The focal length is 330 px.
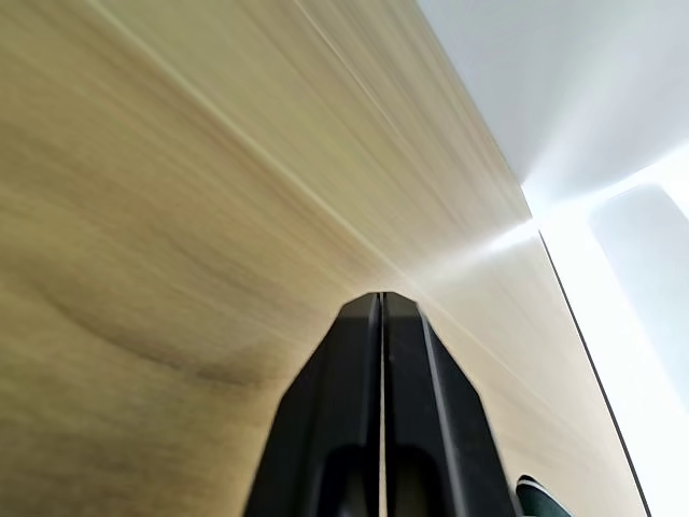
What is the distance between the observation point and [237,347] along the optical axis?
0.296ft

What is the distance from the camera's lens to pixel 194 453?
7.5 centimetres

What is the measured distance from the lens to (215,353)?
0.085 metres

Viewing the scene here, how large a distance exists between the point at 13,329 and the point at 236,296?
46 millimetres

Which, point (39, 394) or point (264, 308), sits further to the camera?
point (264, 308)

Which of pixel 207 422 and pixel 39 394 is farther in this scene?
pixel 207 422

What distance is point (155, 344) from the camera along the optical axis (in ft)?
0.246

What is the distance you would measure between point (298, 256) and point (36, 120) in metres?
0.075

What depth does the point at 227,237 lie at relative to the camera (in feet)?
0.328

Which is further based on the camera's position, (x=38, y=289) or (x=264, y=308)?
(x=264, y=308)

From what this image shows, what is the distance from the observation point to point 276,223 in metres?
0.118

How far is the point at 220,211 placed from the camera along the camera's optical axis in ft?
0.331

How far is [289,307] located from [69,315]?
56mm

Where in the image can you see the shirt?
[540, 499]

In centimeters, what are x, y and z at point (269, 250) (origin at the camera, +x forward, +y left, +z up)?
(11.1, 2.9, 0.9)

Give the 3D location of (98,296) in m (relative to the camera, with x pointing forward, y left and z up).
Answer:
(0.069, 0.054, -0.004)

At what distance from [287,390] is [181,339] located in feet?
0.108

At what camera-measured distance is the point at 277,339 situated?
10.0 centimetres
